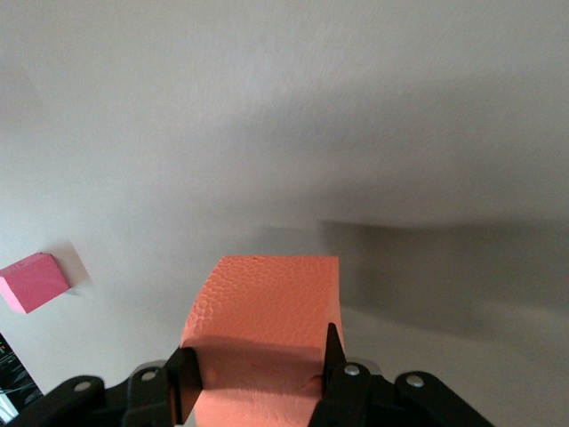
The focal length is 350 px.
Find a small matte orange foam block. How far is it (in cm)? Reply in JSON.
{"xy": [263, 310], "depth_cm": 14.0}
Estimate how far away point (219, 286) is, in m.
0.158
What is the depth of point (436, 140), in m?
0.171
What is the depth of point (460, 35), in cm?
14.9
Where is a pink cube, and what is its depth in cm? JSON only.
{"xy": [32, 280], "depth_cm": 50.3}
